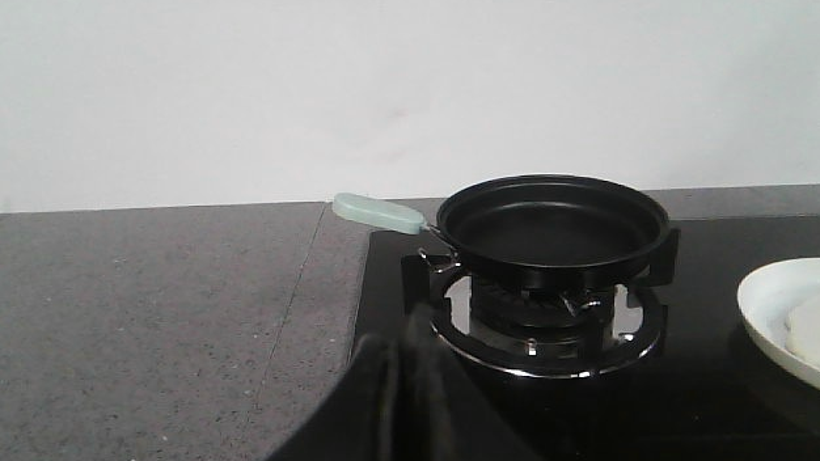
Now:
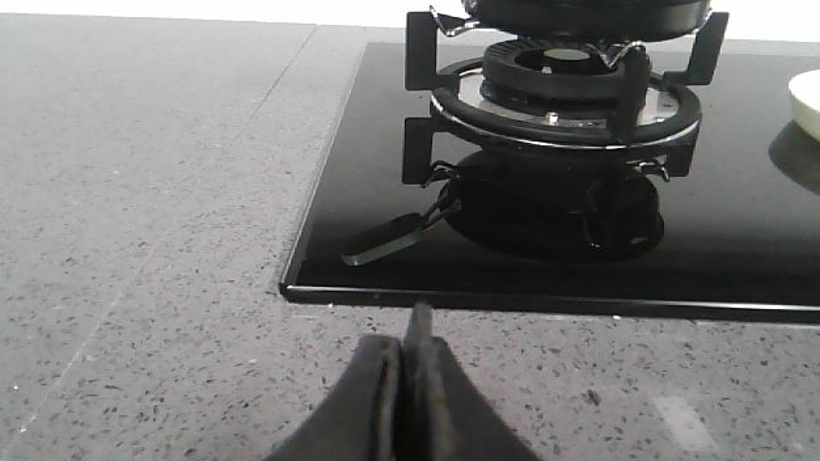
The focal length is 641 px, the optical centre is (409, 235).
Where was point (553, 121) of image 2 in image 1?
[533, 348]
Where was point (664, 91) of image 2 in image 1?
[632, 294]
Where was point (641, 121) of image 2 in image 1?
[609, 341]
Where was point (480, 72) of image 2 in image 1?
[468, 285]
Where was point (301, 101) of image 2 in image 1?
[316, 318]
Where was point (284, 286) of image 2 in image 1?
out of view
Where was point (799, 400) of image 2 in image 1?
out of view
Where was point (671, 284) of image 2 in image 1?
out of view
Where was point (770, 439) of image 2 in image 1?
out of view
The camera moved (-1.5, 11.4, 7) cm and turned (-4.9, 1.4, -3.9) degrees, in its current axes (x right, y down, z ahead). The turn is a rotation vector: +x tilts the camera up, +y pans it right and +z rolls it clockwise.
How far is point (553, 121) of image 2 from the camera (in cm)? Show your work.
In image 1: (533, 348)
Lens distortion: small
Without the rotation = (533, 348) rotated by (4.9, -1.4, 3.9) degrees = (509, 299)
Shift in y = 299 - 121 = 178 px
Pixels from centre = 299 - 235 = 64 px
Depth = (focal length · move down - pixels from centre · move ahead) / shift = (641 · 11.4 - 64 · 7) / 178 = (7307.4 - 448) / 178 = 6859.4 / 178 = 38.5 cm
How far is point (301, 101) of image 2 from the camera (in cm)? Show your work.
In image 1: (316, 318)
Lens distortion: small
Without the rotation = (316, 318) rotated by (4.9, -1.4, 3.9) degrees = (297, 256)
Shift in y = 256 - 101 = 155 px
Pixels from centre = 256 - 235 = 21 px
Depth = (focal length · move down - pixels from centre · move ahead) / shift = (641 · 11.4 - 21 · 7) / 155 = (7307.4 - 147) / 155 = 7160.4 / 155 = 46.2 cm
